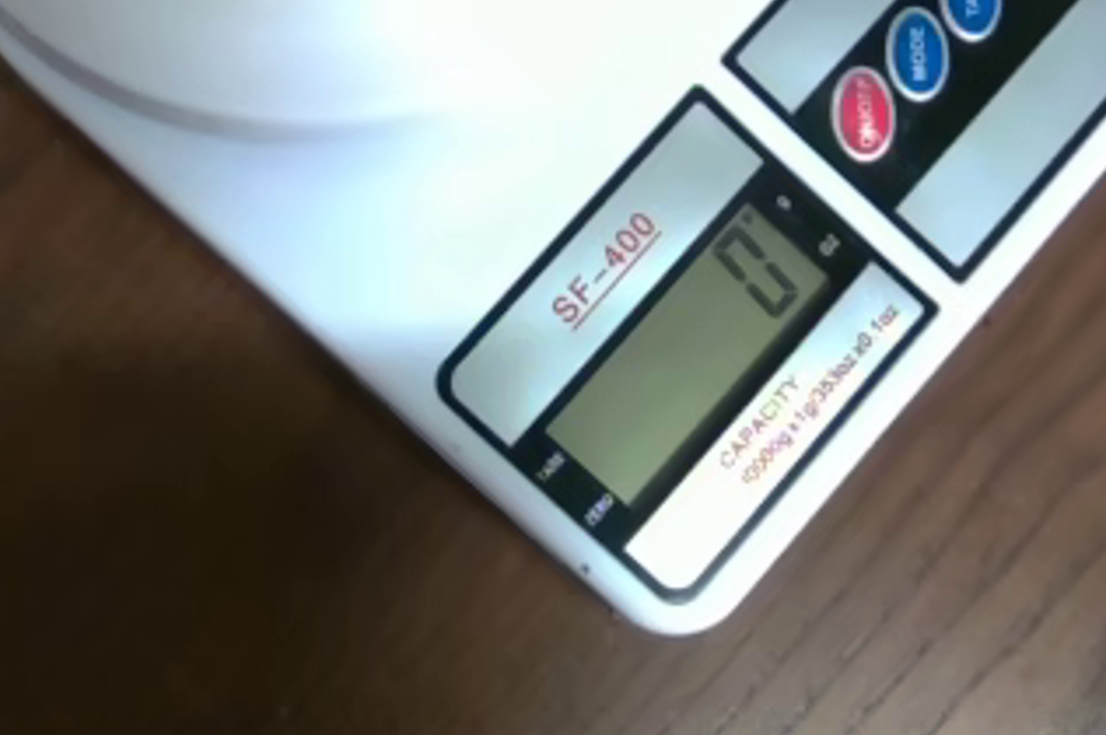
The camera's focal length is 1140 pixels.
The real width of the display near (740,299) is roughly 1.8 centimeters.
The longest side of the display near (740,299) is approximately 5.1 centimeters.
